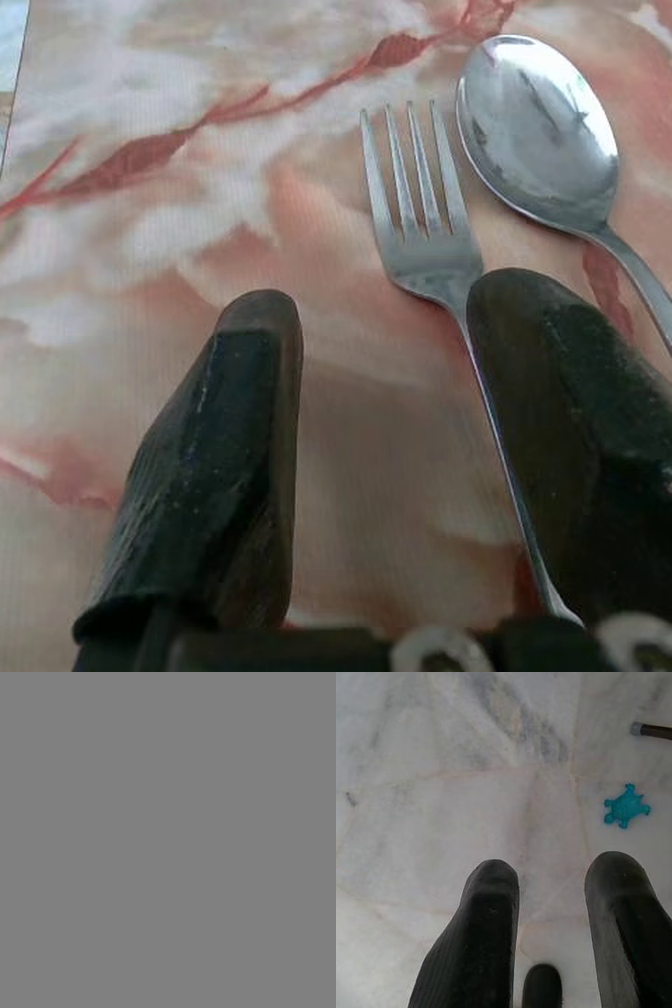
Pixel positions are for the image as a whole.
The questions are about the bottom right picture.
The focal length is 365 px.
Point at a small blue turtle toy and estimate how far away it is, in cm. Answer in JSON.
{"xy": [627, 805], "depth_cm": 69.6}
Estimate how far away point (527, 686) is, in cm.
73.0
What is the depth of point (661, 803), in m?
0.72
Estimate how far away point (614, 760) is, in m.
0.72
